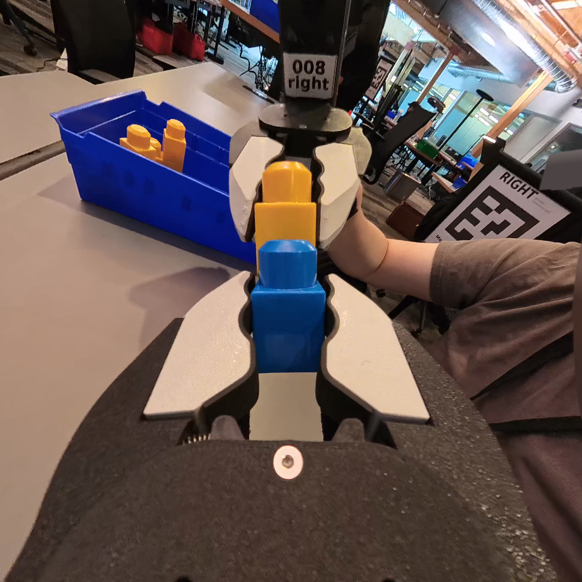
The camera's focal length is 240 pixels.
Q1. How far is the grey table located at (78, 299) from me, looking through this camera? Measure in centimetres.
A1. 25.0 cm

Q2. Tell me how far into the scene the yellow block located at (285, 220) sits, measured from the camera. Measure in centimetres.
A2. 11.8 cm

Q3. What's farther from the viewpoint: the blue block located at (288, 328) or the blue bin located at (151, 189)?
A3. The blue bin

